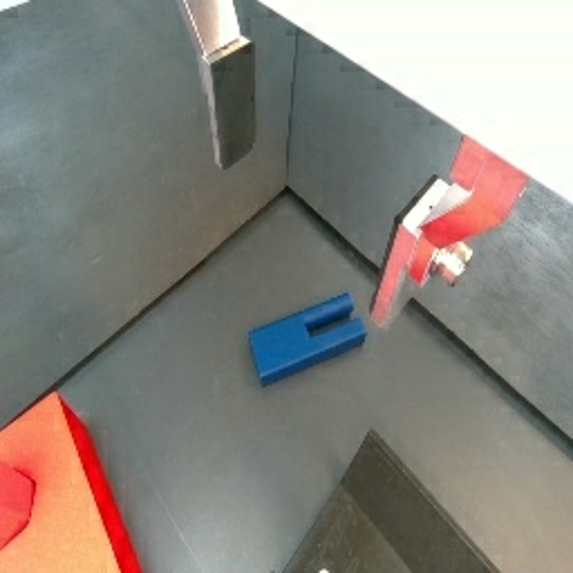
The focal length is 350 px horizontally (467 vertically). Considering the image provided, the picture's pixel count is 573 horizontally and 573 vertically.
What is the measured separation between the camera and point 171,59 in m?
0.334

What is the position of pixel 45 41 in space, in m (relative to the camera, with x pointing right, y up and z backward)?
(-0.191, 0.151, -0.283)

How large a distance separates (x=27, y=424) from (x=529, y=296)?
0.388 metres

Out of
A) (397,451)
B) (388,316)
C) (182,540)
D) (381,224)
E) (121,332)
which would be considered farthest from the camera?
(381,224)

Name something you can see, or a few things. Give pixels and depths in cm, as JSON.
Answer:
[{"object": "fixture", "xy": [415, 520], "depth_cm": 23.2}]

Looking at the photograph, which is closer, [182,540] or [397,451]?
[182,540]

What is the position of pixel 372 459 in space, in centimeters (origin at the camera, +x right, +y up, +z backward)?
(6.5, -9.1, -24.6)

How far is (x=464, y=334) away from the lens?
1.022 ft

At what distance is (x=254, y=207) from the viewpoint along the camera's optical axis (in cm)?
38.6

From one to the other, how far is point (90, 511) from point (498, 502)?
284 millimetres

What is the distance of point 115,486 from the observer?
0.866ft

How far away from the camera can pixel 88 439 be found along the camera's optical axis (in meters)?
0.268

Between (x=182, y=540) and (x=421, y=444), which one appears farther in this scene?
(x=421, y=444)

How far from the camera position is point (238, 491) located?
10.38 inches

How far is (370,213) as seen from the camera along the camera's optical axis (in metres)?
0.358

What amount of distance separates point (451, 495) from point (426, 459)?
2.4 cm

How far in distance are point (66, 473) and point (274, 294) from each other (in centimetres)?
20.1

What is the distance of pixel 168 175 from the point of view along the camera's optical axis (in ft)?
1.104
